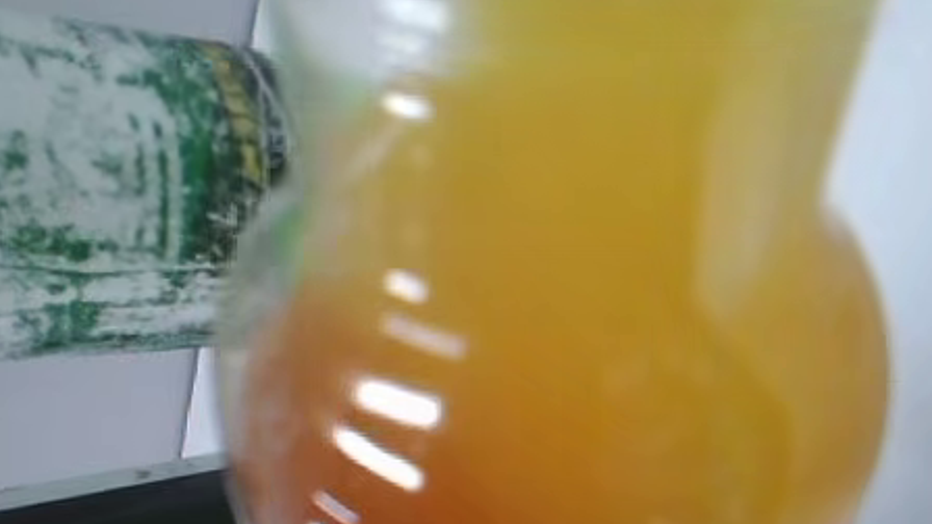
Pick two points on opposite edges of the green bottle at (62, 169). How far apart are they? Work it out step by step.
True size ~ 5.4 cm
Endpoints: (62, 19), (62, 350)
Apparent size = 350 - 19 = 331 px
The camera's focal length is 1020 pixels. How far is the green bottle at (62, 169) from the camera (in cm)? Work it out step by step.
Depth = focal length * true size / apparent size = 1020 * 5.4 / 331 = 16.6 cm
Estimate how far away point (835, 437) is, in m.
0.213
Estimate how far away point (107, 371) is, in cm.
41.1
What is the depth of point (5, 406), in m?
0.390
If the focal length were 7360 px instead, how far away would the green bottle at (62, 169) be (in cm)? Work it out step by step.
Depth = focal length * true size / apparent size = 7360 * 5.4 / 331 = 120.1 cm
